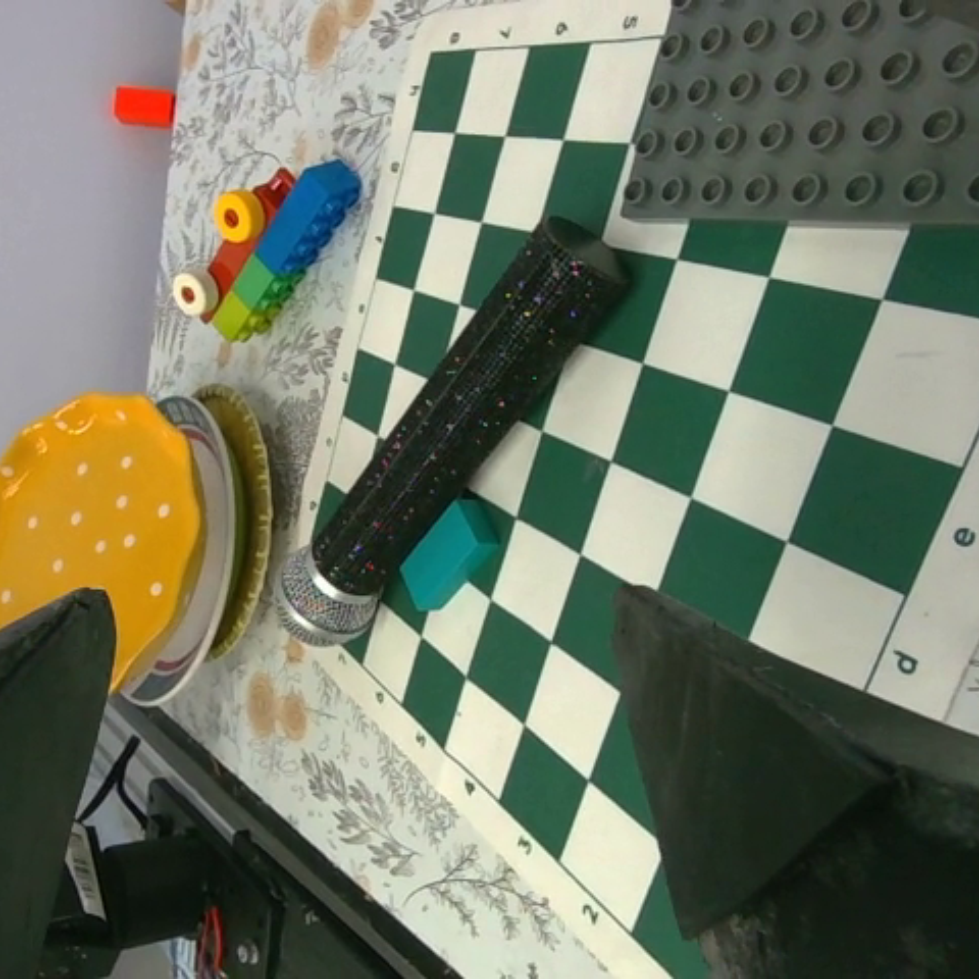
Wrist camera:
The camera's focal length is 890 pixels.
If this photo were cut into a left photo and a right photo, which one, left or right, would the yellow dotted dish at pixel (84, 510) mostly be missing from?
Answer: right
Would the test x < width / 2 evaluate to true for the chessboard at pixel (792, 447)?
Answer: no
